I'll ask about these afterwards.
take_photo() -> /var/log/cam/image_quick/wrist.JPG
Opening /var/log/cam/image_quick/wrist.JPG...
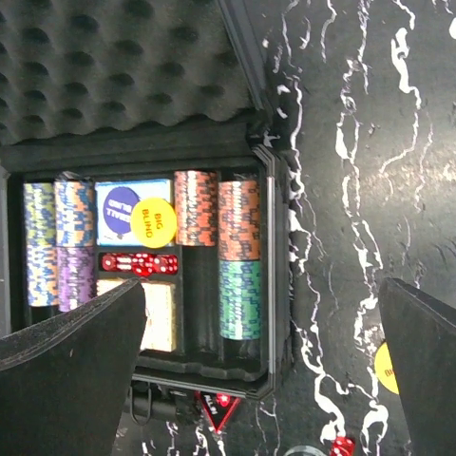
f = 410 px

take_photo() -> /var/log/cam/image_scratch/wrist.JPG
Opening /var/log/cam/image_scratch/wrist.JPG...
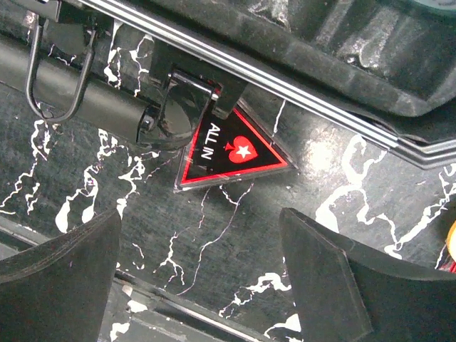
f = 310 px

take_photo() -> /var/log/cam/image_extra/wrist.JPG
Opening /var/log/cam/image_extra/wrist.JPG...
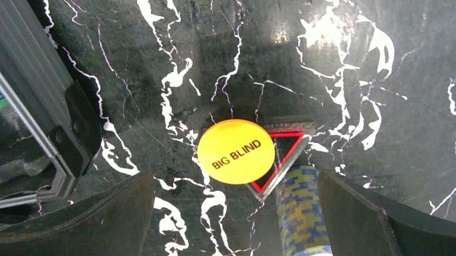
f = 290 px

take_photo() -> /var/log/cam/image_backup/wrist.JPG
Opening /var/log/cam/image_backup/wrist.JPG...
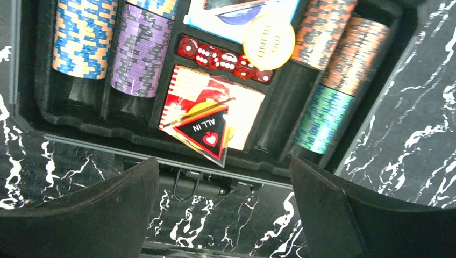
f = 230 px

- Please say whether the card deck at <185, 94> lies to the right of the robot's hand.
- No.
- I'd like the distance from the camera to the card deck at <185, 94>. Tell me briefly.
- The depth of the card deck at <185, 94> is 0.219 m.
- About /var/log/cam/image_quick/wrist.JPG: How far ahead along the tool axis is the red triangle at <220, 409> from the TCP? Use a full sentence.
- Measured along the approach axis, the fingertips are short of the red triangle at <220, 409> by 0.046 m.
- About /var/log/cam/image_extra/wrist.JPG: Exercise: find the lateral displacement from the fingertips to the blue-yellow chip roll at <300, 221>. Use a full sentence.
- To line the gripper up with the blue-yellow chip roll at <300, 221>, it needs to move 0.042 m to the right.
